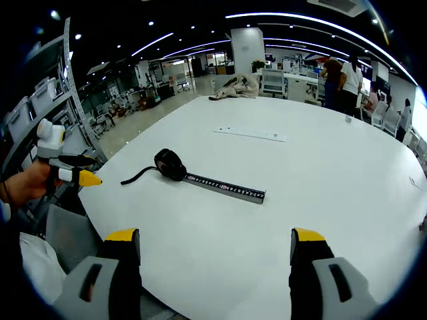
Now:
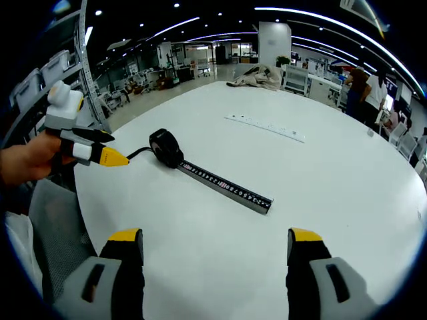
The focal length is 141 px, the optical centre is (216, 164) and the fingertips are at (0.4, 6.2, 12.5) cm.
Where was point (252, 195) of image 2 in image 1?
[248, 190]
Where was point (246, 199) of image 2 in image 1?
[244, 194]
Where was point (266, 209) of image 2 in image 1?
[261, 199]
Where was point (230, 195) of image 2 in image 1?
[230, 193]
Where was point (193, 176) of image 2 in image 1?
[197, 184]
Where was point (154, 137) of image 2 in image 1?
[159, 156]
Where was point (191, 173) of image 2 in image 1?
[195, 182]
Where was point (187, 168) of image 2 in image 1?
[191, 179]
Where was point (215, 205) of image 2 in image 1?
[216, 204]
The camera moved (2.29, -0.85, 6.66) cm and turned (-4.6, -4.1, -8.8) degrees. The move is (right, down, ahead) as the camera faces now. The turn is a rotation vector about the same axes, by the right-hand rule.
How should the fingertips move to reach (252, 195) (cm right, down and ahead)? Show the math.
In image 1: (248, 190)
Lens distortion: too large to triangulate
Depth ≈ 25.4 cm
Right of the camera ≈ 6.8 cm
Down from the camera ≈ 5.7 cm
From the fingertips = (right, down, depth) - fingertips = (6.8, 5.7, 25.4) - (0.4, 6.2, 12.5) = (6.4, -0.5, 12.9) cm
If I closed now, would that point be between the fingertips? no
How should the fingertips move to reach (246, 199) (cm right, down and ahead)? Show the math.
In image 1: (244, 194)
Lens distortion: too large to triangulate
Depth ≈ 24.9 cm
Right of the camera ≈ 5.6 cm
Down from the camera ≈ 6.4 cm
From the fingertips = (right, down, depth) - fingertips = (5.6, 6.4, 24.9) - (0.4, 6.2, 12.5) = (5.2, 0.2, 12.4) cm
If I closed now, would that point be between the fingertips? no
